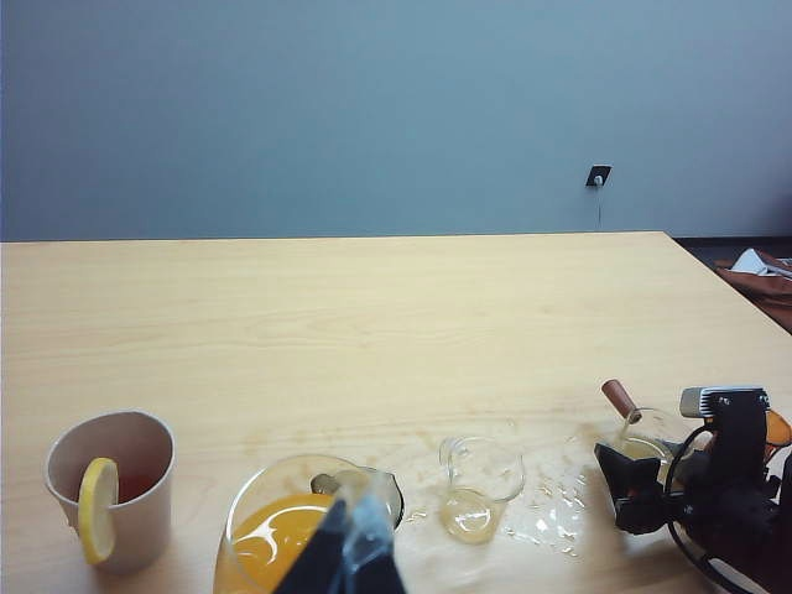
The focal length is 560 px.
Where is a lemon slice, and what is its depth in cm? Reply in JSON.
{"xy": [100, 479], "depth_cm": 31.4}
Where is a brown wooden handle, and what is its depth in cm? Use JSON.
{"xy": [611, 389], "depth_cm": 55.1}
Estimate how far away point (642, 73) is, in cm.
206.7
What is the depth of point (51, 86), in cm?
143.4
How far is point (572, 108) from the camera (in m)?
2.06
